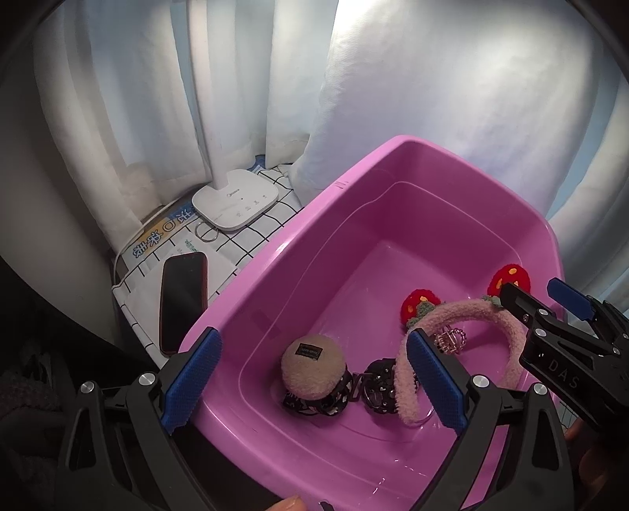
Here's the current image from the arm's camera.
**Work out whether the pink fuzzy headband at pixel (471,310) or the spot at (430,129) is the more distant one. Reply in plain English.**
The farther one is the spot at (430,129).

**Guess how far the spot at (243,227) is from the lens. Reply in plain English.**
Estimated at 39.6 centimeters.

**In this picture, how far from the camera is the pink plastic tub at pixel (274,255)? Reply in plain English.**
Maybe 14.4 centimeters.

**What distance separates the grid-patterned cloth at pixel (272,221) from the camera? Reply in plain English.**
Approximately 40.5 centimeters.

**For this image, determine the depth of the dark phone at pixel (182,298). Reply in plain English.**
Around 31.7 centimeters.

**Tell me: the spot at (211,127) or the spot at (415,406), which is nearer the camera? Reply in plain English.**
The spot at (415,406) is in front.

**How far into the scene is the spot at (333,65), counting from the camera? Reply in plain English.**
It's about 19.9 centimeters away.

